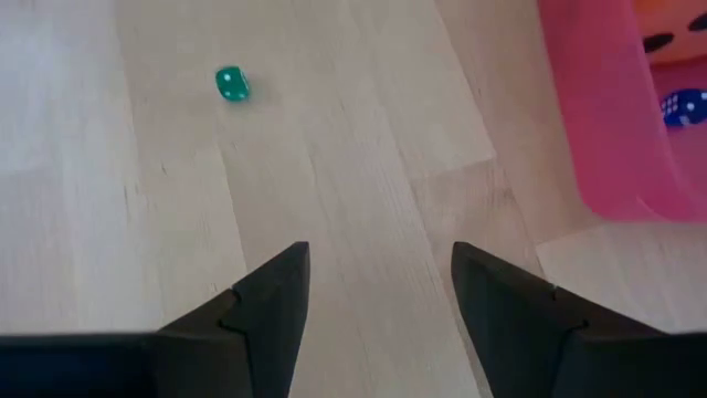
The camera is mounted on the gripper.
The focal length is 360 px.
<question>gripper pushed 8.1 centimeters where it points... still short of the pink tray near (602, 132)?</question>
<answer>no</answer>
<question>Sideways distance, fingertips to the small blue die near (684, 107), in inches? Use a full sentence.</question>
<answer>Measured sideways from the fingers, the position of the small blue die near (684, 107) is 5.9 inches right.</answer>
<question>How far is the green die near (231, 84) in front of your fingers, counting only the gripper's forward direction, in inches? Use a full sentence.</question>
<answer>Looking down the gripper's axis, the fingertips are behind the green die near (231, 84) by 4.1 inches.</answer>
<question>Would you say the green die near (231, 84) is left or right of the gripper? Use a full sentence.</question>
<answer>In the photo, the green die near (231, 84) is found to the left of the gripper.</answer>
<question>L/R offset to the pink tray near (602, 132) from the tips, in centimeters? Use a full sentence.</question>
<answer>The horizontal offset in the image from the tool tip to the pink tray near (602, 132) is 10.0 centimeters right.</answer>
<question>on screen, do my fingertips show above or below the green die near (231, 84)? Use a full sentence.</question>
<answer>The fingertips appear below the green die near (231, 84) in the image.</answer>
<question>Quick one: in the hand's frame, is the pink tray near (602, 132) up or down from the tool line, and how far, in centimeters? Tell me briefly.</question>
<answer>Move 2.8 centimeters up.</answer>
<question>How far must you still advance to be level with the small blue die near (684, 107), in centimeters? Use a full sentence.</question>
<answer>The forward distance from the fingertips along the gripper's axis to the small blue die near (684, 107) is 8.1 centimeters.</answer>
